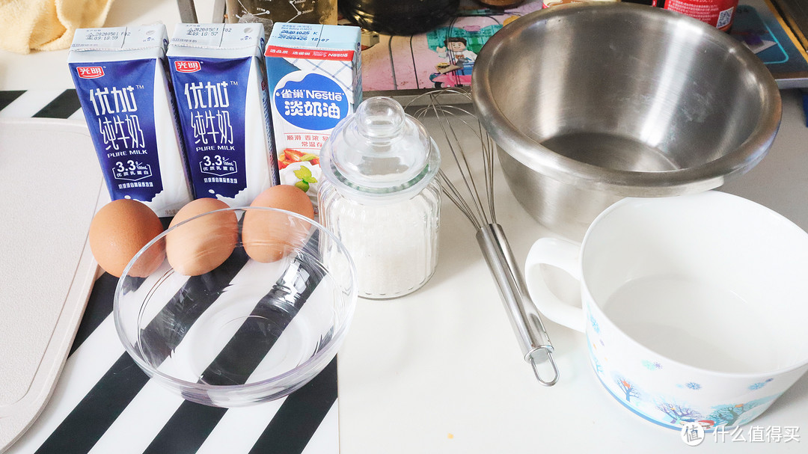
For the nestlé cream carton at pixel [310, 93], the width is 5.8 cm.
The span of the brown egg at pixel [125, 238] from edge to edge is 4.6 cm.
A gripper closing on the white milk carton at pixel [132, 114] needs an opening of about 5.5 cm.
